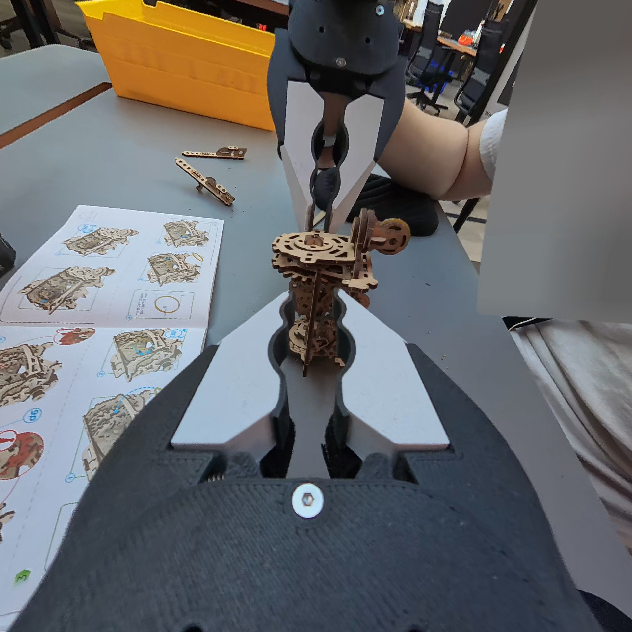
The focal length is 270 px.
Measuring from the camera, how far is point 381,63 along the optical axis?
17.3 cm

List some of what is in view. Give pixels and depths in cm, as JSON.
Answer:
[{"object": "grey table", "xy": [102, 154], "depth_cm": 33.7}, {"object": "small wheel", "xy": [393, 236], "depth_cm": 14.9}, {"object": "open instruction booklet", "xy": [102, 273], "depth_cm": 21.9}, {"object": "yellow bin", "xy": [177, 61], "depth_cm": 40.7}]

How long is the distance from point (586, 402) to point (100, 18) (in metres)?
0.79

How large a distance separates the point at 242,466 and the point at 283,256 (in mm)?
124

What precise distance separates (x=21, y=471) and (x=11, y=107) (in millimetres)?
502

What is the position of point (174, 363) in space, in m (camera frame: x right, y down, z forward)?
(-0.095, 0.032, 0.179)

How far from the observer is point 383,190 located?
1.280 ft

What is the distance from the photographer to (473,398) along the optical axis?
0.23 m

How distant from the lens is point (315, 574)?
4.2cm

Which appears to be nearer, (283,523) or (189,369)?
(283,523)

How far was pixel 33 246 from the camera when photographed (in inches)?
9.07

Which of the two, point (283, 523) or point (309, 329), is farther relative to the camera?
point (309, 329)

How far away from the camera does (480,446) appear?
2.47 inches

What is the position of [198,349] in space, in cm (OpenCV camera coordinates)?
(-8.4, 2.4, 18.9)

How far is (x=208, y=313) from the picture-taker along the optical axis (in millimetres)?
224

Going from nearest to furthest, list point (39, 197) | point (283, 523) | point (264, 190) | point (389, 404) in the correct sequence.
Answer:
point (283, 523)
point (389, 404)
point (39, 197)
point (264, 190)

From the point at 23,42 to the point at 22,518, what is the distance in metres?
4.29

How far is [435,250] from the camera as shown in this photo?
1.167 feet
